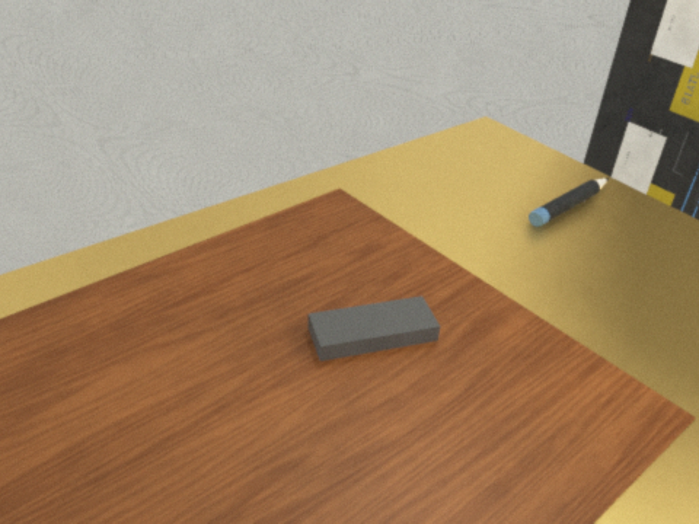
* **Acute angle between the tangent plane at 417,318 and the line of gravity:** 90°
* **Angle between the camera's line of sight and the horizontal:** 36°
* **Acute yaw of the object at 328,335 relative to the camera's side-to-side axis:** 17°
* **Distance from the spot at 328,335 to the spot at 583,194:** 25.5 centimeters
